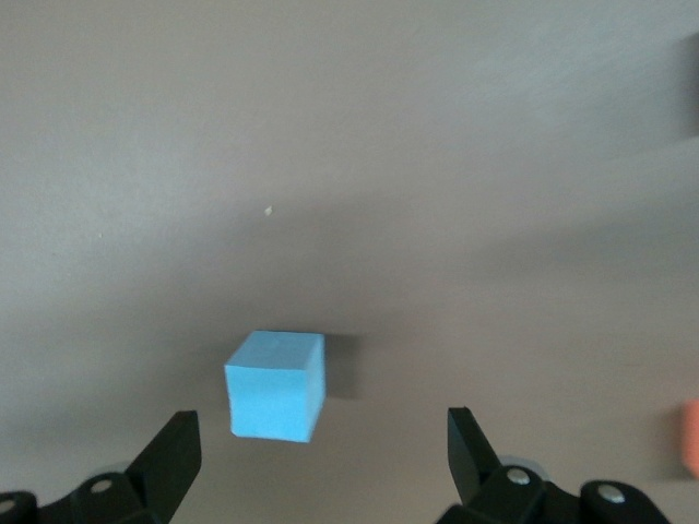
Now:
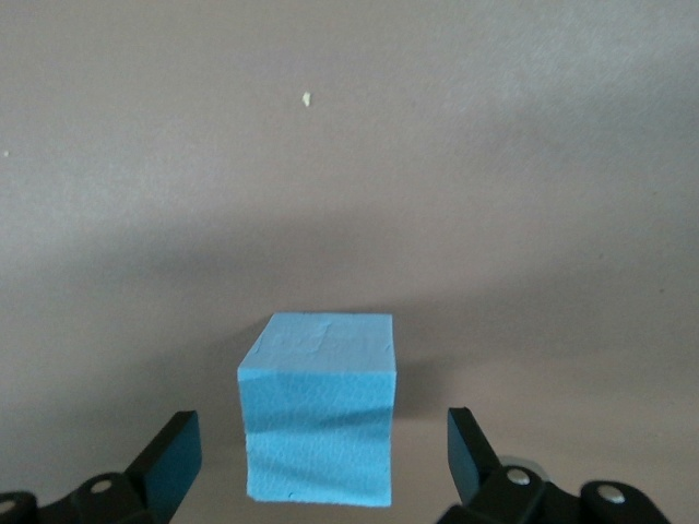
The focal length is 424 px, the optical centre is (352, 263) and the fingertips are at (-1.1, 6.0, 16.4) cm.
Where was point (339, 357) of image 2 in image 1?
[282, 360]
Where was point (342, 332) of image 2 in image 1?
[288, 345]
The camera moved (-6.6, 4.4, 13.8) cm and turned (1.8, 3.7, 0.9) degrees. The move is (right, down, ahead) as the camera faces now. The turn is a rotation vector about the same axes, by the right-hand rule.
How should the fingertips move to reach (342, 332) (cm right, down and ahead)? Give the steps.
Same point in image 1: (288, 345)
Lens distortion: small
With the camera's turn undone = (288, 345) rotated by (-1.8, -3.7, -0.9) degrees = (261, 361)
Parallax in x = 261 - 342 = -81 px
Pixels from centre = 261 - 352 = -91 px
Depth = (focal length * move right - pixels from centre * move ahead) / parallax = (424 * (-6.6) - (-91) * 13.8) / (-81) = (-2798.4 - (-1255.8)) / (-81) = -1542.6 / (-81) = 19.0 cm
Right of the camera = (x - centre x) * depth / focal length = (342 - 352) * 19.0 / 424 = -0.4 cm
Down from the camera = (y - centre y) * depth / focal length = (332 - 263) * 19.0 / 424 = 3.1 cm
From the fingertips = (right, down, depth) - fingertips = (-0.4, 3.1, 19.0) - (-1.1, 6.0, 16.4) = (0.7, -2.9, 2.6) cm
If I closed now, would that point be between the fingertips? no
